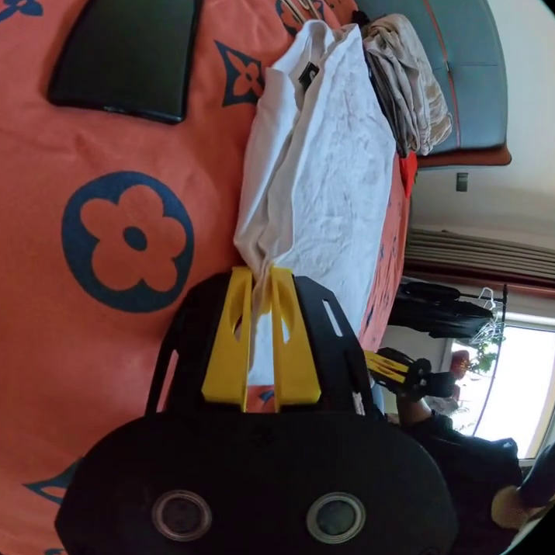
The z-distance from the camera to the spot at (105,398) is 77 mm.
Between the spot at (249,102) and the spot at (197,389), the one that lies farther from the camera is the spot at (249,102).
Looking through the camera, the spot at (139,326) is about 91 mm away.
Taking depth into account, the spot at (197,389) and the spot at (202,73) are 169 mm apart.
In camera coordinates, the spot at (134,355) has a depth of 89 mm.
Between the spot at (93,287) and the spot at (202,73), the lens is nearest to the spot at (93,287).
